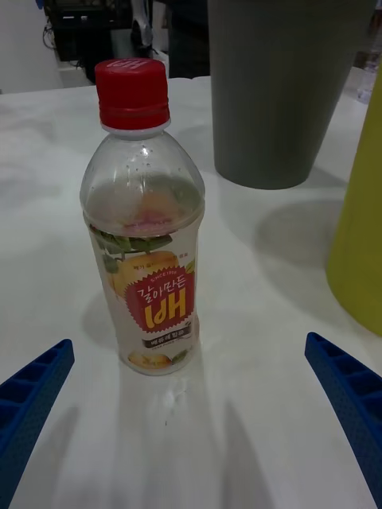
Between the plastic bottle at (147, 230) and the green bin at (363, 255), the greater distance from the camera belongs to the green bin.
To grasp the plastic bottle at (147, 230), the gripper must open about 6.2 centimeters.
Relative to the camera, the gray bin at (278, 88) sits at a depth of 35.8 centimeters.
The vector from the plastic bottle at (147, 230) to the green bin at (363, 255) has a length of 19.5 centimeters.
